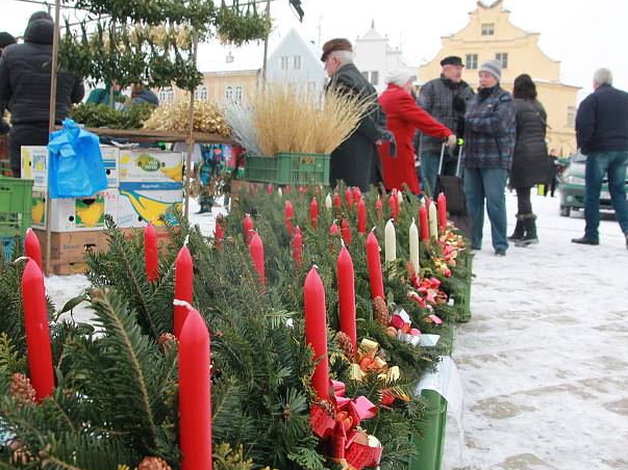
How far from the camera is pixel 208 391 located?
0.81 m

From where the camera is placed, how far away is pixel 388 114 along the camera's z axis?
6.85 m

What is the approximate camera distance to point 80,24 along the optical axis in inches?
199

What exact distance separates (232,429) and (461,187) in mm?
6316

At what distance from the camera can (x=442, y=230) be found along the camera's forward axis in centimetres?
385

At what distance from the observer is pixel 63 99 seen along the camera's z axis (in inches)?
228

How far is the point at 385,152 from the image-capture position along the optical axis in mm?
7046

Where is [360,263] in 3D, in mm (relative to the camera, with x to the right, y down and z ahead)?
(148, 90, 2207)

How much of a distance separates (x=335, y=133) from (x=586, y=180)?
3.83 metres

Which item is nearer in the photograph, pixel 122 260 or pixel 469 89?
pixel 122 260

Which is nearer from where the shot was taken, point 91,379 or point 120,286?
point 91,379

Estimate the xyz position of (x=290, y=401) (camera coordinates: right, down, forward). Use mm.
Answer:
(-40, 276, 1155)

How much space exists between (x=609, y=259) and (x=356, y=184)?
9.71 feet

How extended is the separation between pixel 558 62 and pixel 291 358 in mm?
51679

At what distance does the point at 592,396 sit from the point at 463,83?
16.1 ft

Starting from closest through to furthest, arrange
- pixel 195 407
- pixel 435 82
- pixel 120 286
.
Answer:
pixel 195 407 → pixel 120 286 → pixel 435 82

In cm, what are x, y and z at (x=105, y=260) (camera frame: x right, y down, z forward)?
(-49, 6, 163)

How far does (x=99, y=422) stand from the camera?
37.5 inches

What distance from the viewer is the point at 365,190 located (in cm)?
627

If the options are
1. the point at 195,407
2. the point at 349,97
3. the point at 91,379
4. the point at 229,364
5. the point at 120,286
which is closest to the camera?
the point at 195,407

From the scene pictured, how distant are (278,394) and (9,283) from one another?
55 centimetres

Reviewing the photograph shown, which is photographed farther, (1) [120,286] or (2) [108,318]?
(1) [120,286]

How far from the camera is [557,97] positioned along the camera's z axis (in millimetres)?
47208
